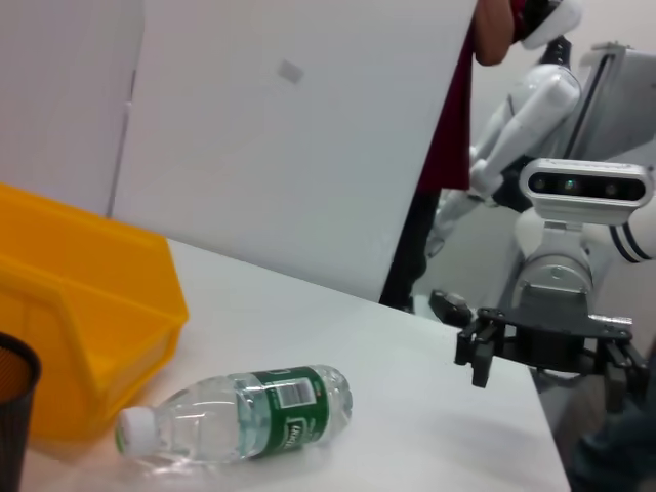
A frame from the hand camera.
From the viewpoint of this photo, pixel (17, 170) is 69.1 cm away.
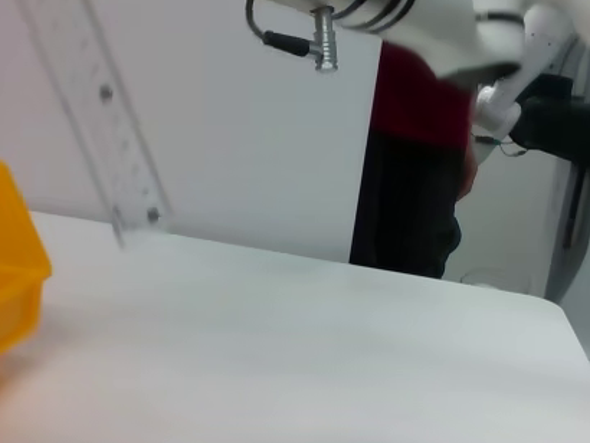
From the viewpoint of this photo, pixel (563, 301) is 206.4 cm away.
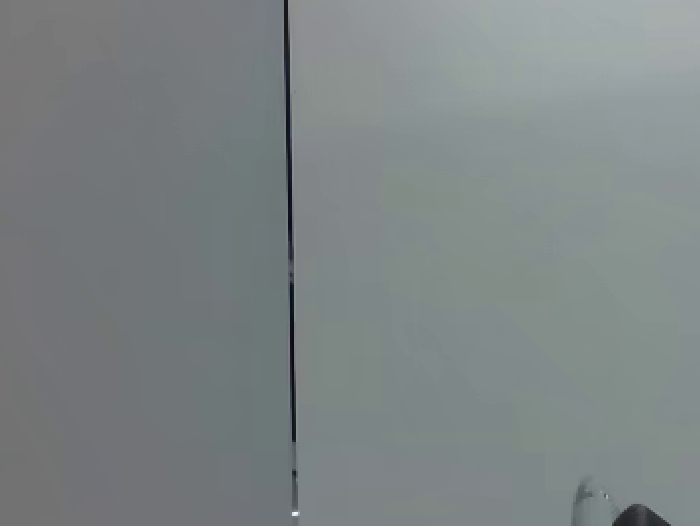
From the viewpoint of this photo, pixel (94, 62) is 72.3 cm away.
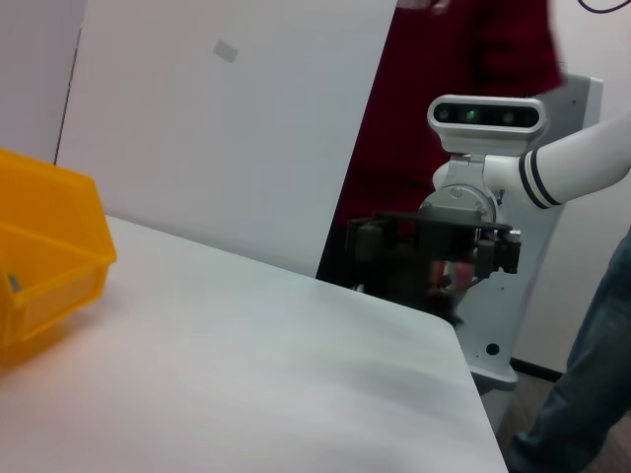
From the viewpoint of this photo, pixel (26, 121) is 78.0 cm away.
